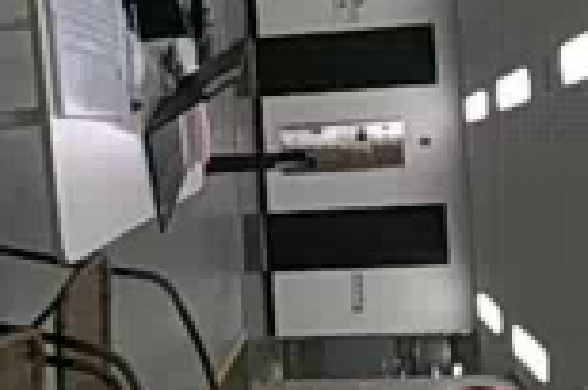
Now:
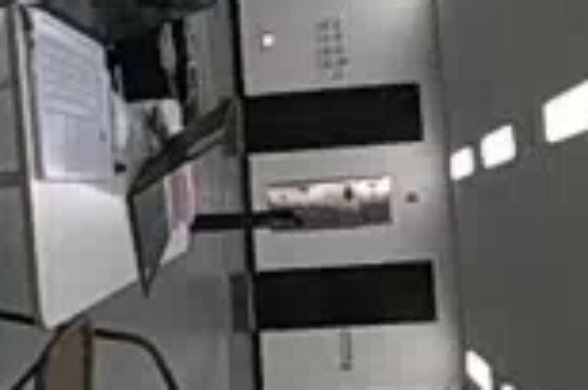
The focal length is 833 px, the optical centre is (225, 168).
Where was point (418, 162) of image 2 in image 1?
[431, 105]
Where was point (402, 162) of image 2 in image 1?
[416, 105]
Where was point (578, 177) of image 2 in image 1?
out of view
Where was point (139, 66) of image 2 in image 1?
[154, 4]
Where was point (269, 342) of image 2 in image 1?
[281, 283]
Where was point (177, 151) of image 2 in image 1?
[193, 89]
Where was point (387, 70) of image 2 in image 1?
[402, 11]
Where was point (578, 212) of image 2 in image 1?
out of view
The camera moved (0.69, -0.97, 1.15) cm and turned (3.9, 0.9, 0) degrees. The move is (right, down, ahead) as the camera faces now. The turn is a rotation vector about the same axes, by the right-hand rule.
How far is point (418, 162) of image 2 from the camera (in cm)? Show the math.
Match in image 1: (431, 105)
Lens distortion: small
With the camera's turn undone = (431, 105) rotated by (-3.9, -0.9, 0) degrees = (417, 162)
Parallax in x = 417 − 418 = -1 px, too small to triangulate
Depth by eye ≈ 756.8 cm
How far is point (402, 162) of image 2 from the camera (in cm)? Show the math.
Match in image 1: (416, 105)
Lens distortion: small
With the camera's turn undone = (416, 105) rotated by (-3.9, -0.9, 0) degrees = (402, 162)
Parallax in x = 402 − 402 = 0 px, too small to triangulate
Depth by eye ≈ 759.6 cm
